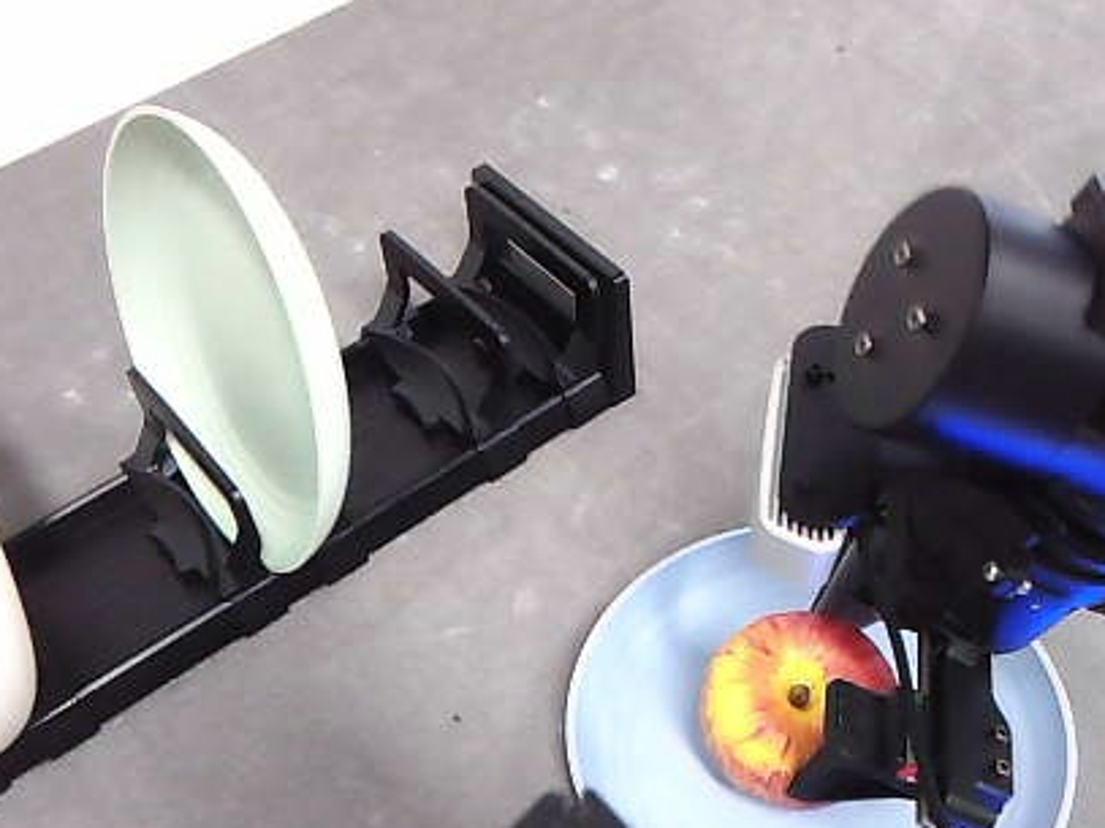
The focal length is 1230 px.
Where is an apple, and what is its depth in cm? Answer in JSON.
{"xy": [761, 704], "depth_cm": 46.4}
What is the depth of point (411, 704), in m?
0.54
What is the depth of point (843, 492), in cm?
37.0
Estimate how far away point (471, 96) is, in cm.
79.2
